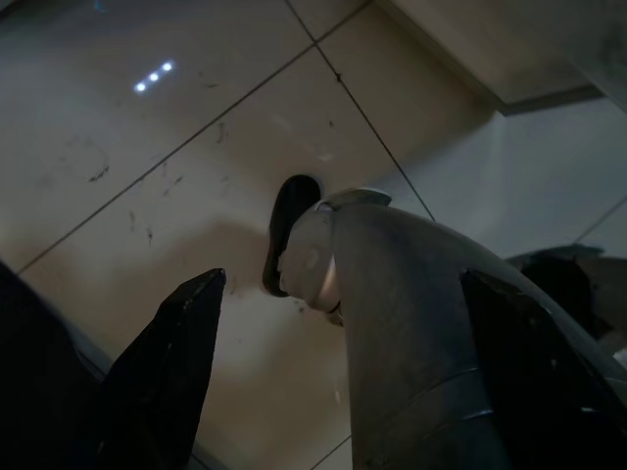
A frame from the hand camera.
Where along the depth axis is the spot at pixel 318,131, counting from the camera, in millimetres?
approximately 583 mm
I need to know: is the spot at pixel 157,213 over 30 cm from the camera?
yes
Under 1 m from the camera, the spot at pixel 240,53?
yes
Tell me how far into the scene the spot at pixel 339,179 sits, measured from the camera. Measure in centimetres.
approximately 60 cm
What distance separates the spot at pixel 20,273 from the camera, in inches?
approximately 21 in
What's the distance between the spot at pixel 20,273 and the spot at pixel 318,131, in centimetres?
approximately 47 cm
